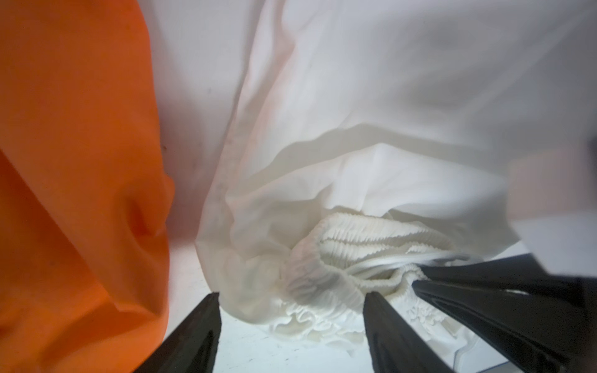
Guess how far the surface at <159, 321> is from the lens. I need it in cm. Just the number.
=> 11.4
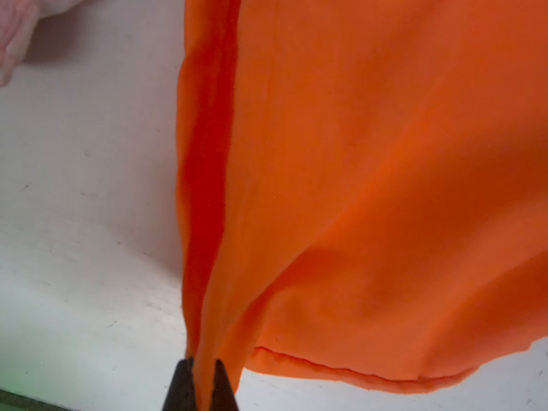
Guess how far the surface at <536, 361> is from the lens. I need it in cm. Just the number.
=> 23.0
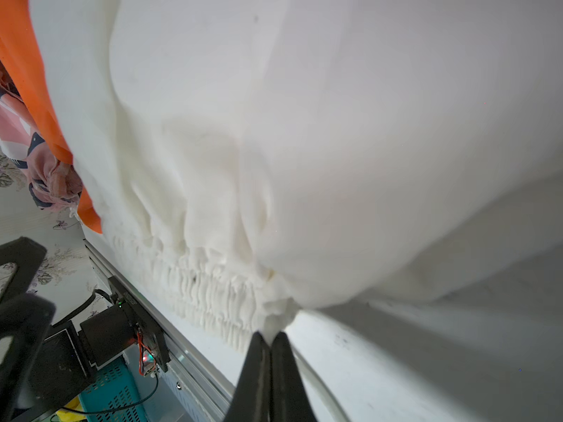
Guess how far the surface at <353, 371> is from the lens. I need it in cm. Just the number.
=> 10.6
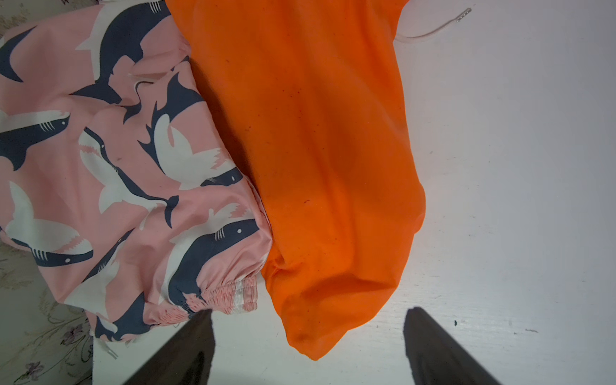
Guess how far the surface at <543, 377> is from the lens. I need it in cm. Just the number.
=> 21.4
